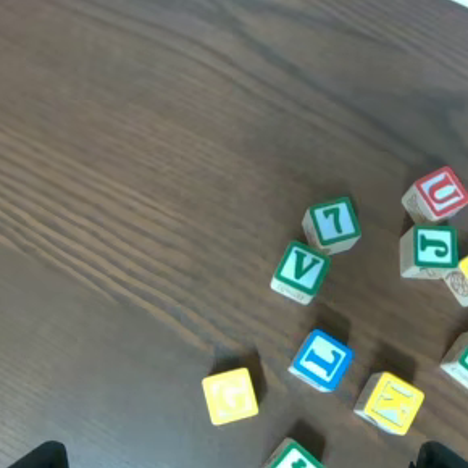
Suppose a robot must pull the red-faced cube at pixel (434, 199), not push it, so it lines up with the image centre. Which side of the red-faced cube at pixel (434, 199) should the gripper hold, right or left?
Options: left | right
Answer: left
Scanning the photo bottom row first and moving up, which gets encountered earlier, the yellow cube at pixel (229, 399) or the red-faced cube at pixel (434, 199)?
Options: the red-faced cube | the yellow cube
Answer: the yellow cube
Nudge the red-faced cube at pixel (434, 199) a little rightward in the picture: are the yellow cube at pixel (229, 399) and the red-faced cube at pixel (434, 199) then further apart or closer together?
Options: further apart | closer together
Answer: further apart
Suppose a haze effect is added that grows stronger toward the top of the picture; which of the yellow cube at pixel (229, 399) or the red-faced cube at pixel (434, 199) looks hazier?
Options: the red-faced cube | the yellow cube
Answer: the red-faced cube
